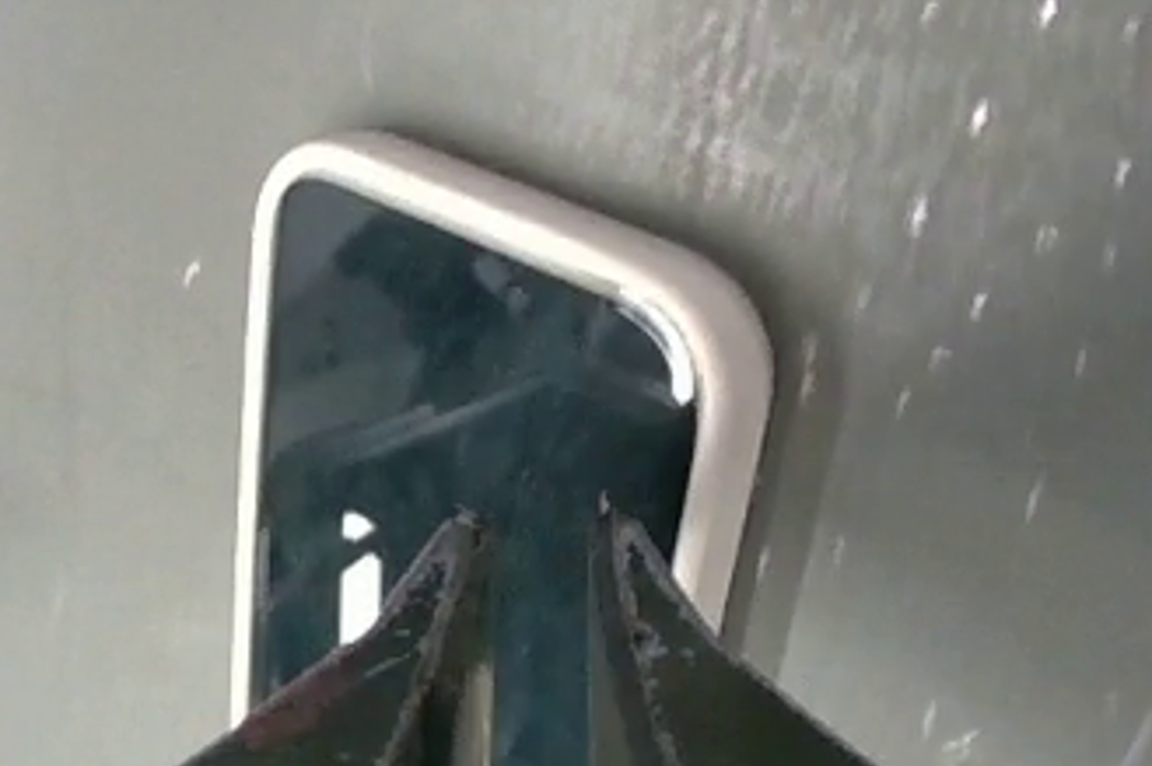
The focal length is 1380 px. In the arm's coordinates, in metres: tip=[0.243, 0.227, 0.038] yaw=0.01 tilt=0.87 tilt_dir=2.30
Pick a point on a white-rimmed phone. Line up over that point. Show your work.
White-rimmed phone: pixel (474, 341)
Where the gripper would land: (672, 484)
Offset right in the picture ≈ -0.021 m
Offset up in the picture ≈ 0.017 m
Picture right, in the arm's axes = (cos(yaw), sin(yaw)) = (cos(0.01), sin(0.01)) = (1.000, 0.010)
Picture up, in the arm's axes = (-sin(yaw), cos(yaw)) = (-0.010, 1.000)
Move = offset right · picture right + offset up · picture up = -0.021 · (1.000, 0.010) + 0.017 · (-0.010, 1.000) = (-0.021, 0.017) m
New position = tip + move = (0.243, 0.227) + (-0.021, 0.017) = (0.222, 0.244) m
Distance to move = √((-0.021)² + 0.017²) = 0.027 m
Already lined up (within 0.02 m)? 0.027 ≥ 0.02, so no
